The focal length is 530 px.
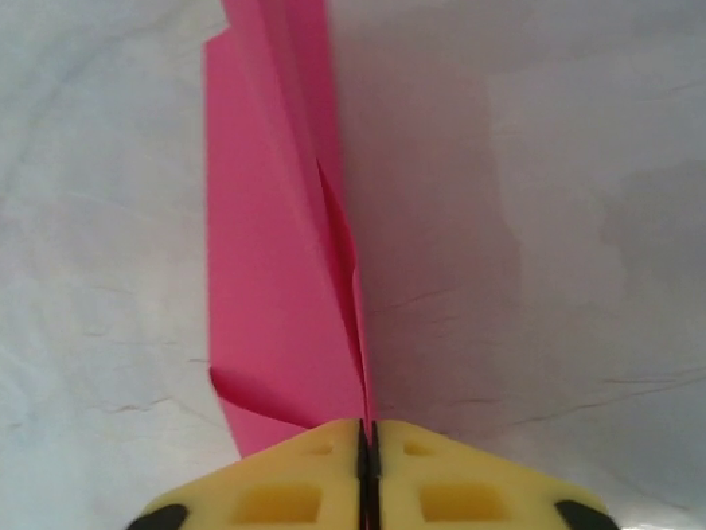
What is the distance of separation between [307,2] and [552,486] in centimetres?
12.1

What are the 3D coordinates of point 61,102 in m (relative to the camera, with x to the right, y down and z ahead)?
(-0.105, -0.059, 0.190)

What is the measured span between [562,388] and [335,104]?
86 millimetres

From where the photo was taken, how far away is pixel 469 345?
0.121 meters

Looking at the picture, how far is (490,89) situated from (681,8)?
0.038 meters

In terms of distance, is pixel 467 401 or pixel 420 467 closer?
pixel 420 467

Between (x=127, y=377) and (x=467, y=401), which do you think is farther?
(x=127, y=377)

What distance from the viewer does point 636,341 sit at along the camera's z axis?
103mm

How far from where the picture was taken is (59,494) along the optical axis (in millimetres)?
207

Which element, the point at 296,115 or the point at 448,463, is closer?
the point at 448,463

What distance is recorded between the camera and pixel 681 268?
0.323ft

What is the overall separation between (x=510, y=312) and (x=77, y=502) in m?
0.181

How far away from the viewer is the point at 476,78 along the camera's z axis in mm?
115

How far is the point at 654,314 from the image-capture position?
101 millimetres

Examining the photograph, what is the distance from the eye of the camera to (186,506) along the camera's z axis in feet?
0.210

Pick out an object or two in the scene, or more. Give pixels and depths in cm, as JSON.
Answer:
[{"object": "paper plane", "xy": [279, 260], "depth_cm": 14.6}]

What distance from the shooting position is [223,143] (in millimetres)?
153

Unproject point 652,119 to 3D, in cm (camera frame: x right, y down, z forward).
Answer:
(5.8, -2.8, 9.9)
